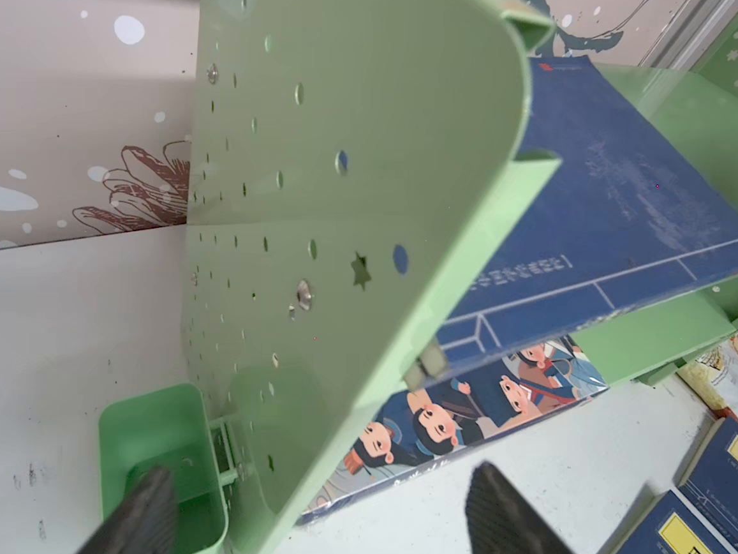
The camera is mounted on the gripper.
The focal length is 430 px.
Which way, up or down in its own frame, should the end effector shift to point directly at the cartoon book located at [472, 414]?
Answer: down
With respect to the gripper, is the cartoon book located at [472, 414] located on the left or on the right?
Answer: right
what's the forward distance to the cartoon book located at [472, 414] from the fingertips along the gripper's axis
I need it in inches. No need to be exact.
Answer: 5 in
